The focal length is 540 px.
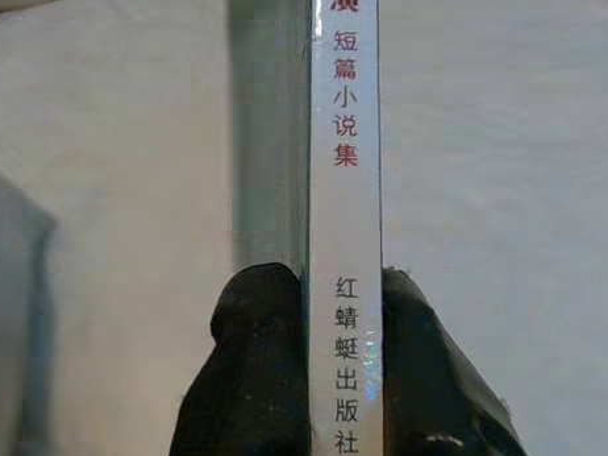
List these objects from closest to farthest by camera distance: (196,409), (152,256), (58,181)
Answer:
(196,409), (152,256), (58,181)

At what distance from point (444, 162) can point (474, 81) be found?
13.7 cm

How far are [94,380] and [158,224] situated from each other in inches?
5.74

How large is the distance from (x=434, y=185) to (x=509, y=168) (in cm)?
6.3

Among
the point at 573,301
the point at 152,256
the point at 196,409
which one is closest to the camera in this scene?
the point at 196,409

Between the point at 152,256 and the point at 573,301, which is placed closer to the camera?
the point at 573,301

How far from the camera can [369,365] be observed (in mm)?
67

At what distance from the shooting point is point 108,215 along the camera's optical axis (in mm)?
449

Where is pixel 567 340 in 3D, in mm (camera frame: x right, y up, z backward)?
(154, -66, -317)

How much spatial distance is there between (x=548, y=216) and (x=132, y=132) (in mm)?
395

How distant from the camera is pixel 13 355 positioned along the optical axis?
0.976 ft

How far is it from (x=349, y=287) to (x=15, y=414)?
0.917ft

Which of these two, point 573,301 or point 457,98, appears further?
point 457,98

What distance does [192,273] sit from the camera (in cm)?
38.5

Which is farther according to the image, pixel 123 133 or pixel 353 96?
pixel 123 133

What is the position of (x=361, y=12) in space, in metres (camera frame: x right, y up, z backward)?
(0.008, 0.031, -0.079)

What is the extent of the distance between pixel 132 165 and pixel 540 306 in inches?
14.41

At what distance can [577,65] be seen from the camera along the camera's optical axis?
0.538 metres

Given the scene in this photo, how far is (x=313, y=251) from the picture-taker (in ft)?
0.230

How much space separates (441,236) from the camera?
38.8cm

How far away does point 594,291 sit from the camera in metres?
0.340

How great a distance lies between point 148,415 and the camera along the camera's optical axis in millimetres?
302

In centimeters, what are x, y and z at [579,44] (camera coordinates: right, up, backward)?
(28.2, 18.7, -56.7)
